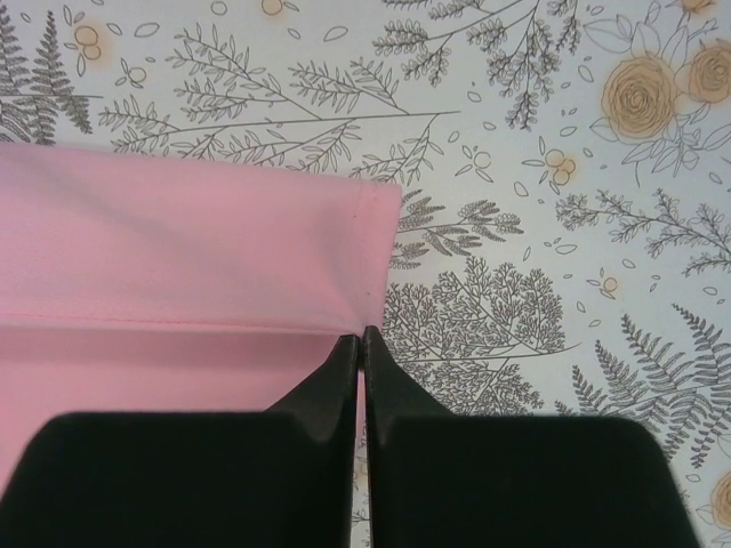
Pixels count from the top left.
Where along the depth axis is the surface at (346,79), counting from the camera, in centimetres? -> approximately 20 centimetres
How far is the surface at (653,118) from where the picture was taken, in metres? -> approximately 0.22 metres
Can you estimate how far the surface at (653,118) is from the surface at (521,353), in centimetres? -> approximately 13 centimetres
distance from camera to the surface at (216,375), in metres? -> approximately 0.19 metres
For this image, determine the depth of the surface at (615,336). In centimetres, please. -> approximately 24 centimetres
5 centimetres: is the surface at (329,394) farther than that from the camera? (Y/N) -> Y
